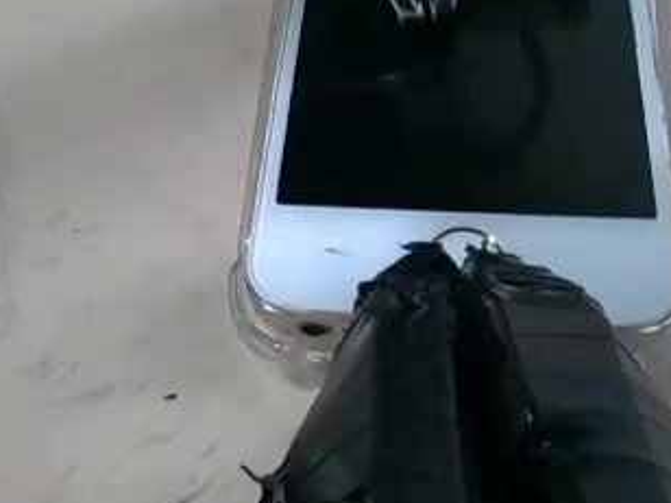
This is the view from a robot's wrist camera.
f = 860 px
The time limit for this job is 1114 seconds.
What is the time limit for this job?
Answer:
The time limit for this job is 1114 seconds.
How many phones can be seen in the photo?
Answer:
Just one
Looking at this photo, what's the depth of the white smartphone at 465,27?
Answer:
5.0 inches
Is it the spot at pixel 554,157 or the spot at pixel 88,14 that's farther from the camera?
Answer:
The spot at pixel 88,14
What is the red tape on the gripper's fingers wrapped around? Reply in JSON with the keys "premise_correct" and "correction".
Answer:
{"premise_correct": false, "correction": "The covering on the gripper's fingers is black, not red."}
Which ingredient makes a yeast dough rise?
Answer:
The yeast
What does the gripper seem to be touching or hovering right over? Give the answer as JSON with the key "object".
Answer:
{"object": "the home button end of a white phone"}
